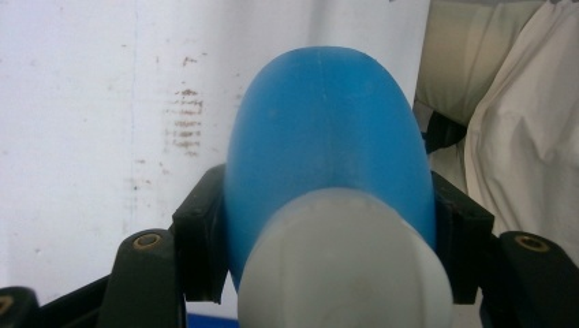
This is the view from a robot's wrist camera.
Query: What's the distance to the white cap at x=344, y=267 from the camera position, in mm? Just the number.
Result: 55
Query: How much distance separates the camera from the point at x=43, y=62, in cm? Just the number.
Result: 31.5
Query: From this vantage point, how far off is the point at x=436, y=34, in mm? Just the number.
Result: 421
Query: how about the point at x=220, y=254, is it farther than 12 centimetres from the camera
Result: no
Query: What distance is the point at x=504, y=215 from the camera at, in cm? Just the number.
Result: 39.9
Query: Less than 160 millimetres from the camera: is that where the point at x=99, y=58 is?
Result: no
